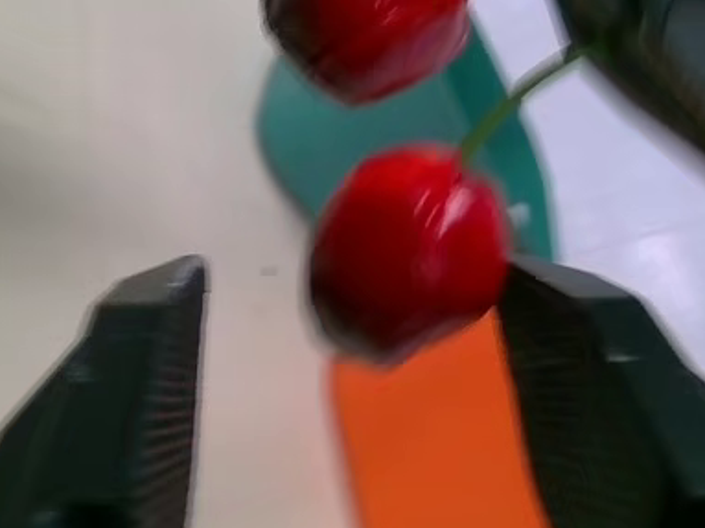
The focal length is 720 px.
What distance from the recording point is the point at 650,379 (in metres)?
0.070

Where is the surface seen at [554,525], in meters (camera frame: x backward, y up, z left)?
(-0.087, -0.030, -0.023)

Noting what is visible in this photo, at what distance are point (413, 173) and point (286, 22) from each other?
1.20 inches

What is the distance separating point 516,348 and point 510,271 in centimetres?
1.0

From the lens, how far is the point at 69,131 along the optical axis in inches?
13.82

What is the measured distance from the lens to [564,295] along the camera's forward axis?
83 millimetres

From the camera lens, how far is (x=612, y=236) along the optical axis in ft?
2.529

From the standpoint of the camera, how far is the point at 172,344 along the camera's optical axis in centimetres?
7.8

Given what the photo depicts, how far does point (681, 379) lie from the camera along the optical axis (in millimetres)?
70

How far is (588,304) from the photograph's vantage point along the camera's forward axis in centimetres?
7.9

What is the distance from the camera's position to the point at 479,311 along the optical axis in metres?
0.098

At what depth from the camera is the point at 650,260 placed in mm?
756

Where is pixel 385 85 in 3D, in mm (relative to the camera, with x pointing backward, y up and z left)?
(-109, 27, -5)

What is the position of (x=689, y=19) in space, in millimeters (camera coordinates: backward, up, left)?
(-80, 27, -37)
